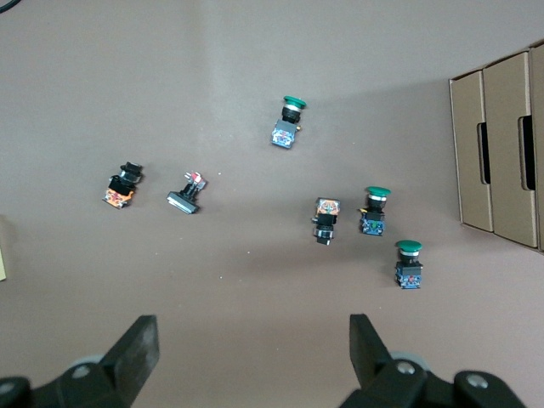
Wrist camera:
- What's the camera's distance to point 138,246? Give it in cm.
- Approximately 57.9 centimetres
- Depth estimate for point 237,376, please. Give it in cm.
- Approximately 61.4 centimetres
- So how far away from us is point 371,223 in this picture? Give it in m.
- Approximately 0.538 metres
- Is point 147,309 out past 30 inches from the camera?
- Nope
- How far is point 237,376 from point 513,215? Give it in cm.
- Approximately 52.7 centimetres
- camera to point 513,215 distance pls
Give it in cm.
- Approximately 42.8 centimetres
